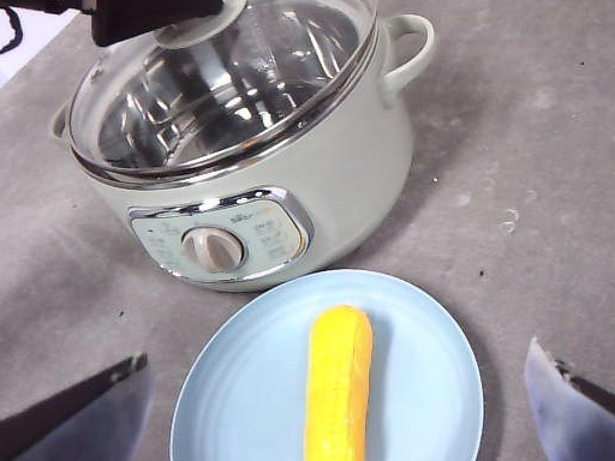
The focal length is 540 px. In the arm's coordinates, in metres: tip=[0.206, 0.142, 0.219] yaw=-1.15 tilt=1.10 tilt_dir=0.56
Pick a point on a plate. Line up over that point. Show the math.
Plate: at (239, 415)
Going straight down, the gripper lands: below the picture
Gap right in the picture ≈ -0.124 m
Gap up in the picture ≈ 0.094 m
Picture right, in the arm's axes = (cos(yaw), sin(yaw)) = (cos(-1.15), sin(-1.15)) = (0.408, -0.913)
Picture up, in the arm's axes = (-sin(yaw), cos(yaw)) = (0.913, 0.408)
Move = gap right × picture right + gap up × picture up = -0.124 × (0.408, -0.913) + 0.094 × (0.913, 0.408) = (0.035, 0.152) m
New position = tip + move = (0.206, 0.142) + (0.035, 0.152) = (0.241, 0.294) m
Distance to move = √(0.035² + 0.152²) = 0.156 m
Lined up already (within 0.02 m)? 0.156 ≥ 0.02, so no
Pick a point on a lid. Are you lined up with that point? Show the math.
Lid: at (185, 96)
Going straight down, the gripper lands: below the picture
Gap right in the picture ≈ -0.175 m
Gap up in the picture ≈ 0.360 m
Picture right, in the arm's axes = (cos(yaw), sin(yaw)) = (cos(-1.15), sin(-1.15)) = (0.408, -0.913)
Picture up, in the arm's axes = (-sin(yaw), cos(yaw)) = (0.913, 0.408)
Move = gap right × picture right + gap up × picture up = -0.175 × (0.408, -0.913) + 0.360 × (0.913, 0.408) = (0.257, 0.307) m
New position = tip + move = (0.206, 0.142) + (0.257, 0.307) = (0.463, 0.449) m
Distance to move = √(0.257² + 0.307²) = 0.400 m
Lined up (within 0.02 m)? 0.400 ≥ 0.02, so no
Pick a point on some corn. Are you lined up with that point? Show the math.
Corn: at (340, 334)
Going straight down, the gripper lands: below the picture
Gap right in the picture ≈ -0.044 m
Gap up in the picture ≈ 0.123 m
Picture right, in the arm's axes = (cos(yaw), sin(yaw)) = (cos(-1.15), sin(-1.15)) = (0.408, -0.913)
Picture up, in the arm's axes = (-sin(yaw), cos(yaw)) = (0.913, 0.408)
Move = gap right × picture right + gap up × picture up = -0.044 × (0.408, -0.913) + 0.123 × (0.913, 0.408) = (0.094, 0.090) m
New position = tip + move = (0.206, 0.142) + (0.094, 0.090) = (0.300, 0.232) m
Distance to move = √(0.094² + 0.090²) = 0.130 m
Lined up (within 0.02 m)? 0.130 ≥ 0.02, so no
